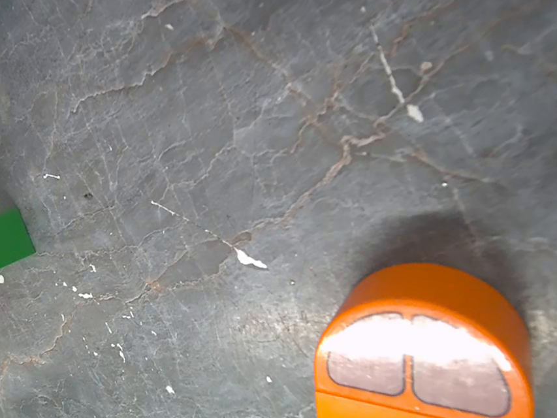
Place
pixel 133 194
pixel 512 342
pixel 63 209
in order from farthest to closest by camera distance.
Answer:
pixel 63 209 → pixel 133 194 → pixel 512 342

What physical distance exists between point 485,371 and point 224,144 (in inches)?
4.79

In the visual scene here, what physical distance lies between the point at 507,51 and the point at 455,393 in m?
0.096

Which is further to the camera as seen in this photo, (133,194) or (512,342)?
(133,194)

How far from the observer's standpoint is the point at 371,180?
0.177 metres

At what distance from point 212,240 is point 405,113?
0.095 m

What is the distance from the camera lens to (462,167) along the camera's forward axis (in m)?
0.166

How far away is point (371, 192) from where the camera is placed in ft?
0.586

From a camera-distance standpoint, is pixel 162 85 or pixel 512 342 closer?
pixel 512 342

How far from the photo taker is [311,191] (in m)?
0.187

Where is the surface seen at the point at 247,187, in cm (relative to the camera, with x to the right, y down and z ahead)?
(-1.5, -0.8, 19.8)

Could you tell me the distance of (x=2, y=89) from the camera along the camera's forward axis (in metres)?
0.245

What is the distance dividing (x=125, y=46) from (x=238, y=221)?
9.3cm

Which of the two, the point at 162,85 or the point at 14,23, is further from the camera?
the point at 14,23

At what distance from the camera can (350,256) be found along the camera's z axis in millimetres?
188

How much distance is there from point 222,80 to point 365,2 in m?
0.058

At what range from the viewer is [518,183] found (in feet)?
0.531

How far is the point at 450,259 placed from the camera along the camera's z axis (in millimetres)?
174

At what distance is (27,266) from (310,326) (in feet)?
0.673

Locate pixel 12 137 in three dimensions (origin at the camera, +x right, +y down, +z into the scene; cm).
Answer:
(-16.7, -4.4, 25.2)

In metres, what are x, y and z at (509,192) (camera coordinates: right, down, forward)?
(0.069, -0.003, 0.163)

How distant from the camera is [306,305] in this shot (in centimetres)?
20.0

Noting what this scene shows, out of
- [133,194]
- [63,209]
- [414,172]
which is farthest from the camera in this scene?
[63,209]
